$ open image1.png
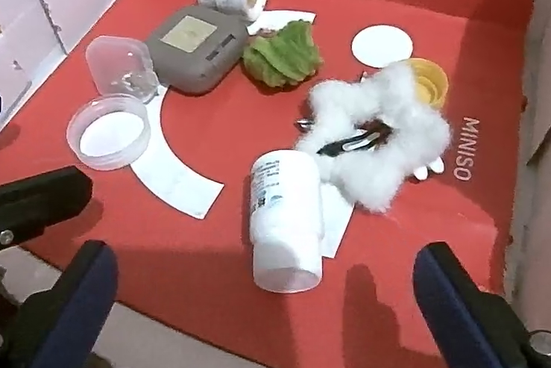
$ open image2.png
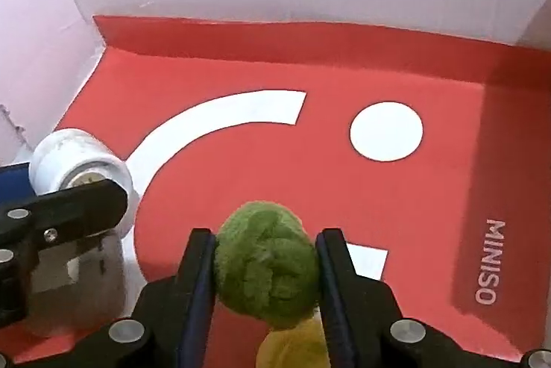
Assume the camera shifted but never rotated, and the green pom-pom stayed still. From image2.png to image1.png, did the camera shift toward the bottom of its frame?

yes

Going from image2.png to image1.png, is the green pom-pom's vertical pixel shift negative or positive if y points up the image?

positive

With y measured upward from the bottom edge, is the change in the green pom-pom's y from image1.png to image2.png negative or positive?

negative

